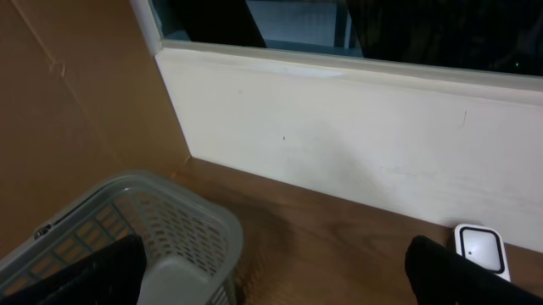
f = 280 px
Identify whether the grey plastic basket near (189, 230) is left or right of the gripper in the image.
Left
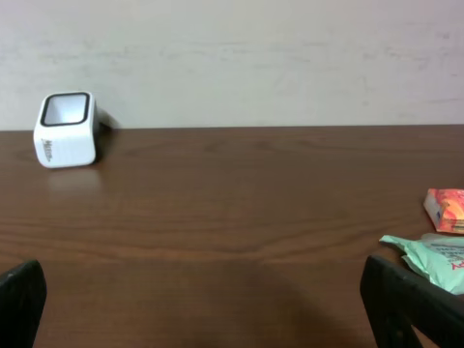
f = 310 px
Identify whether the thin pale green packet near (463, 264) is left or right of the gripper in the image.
Right
